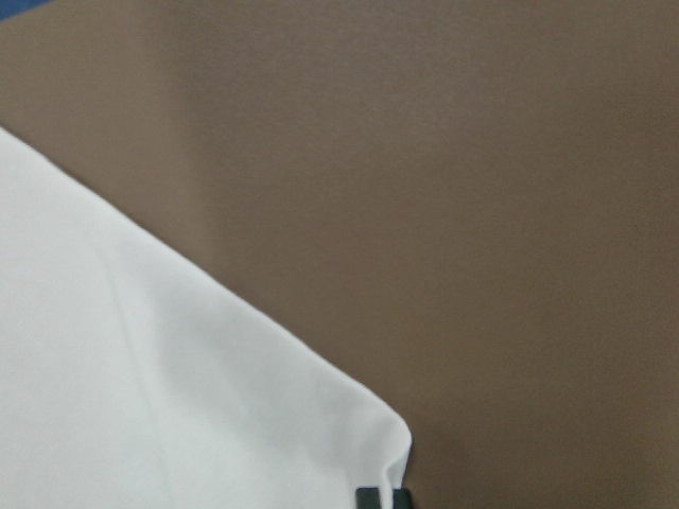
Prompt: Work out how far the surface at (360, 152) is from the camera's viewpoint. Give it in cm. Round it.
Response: Approximately 15 centimeters.

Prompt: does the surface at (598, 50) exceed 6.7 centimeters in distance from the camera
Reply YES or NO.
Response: YES.

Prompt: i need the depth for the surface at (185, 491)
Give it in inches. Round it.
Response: Approximately 7 inches.

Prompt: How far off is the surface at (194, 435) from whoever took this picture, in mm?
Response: Approximately 170 millimeters.

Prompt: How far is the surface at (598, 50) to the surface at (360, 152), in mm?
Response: Approximately 75 millimeters.

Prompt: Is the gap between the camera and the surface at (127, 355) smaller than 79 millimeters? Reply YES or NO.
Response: NO.

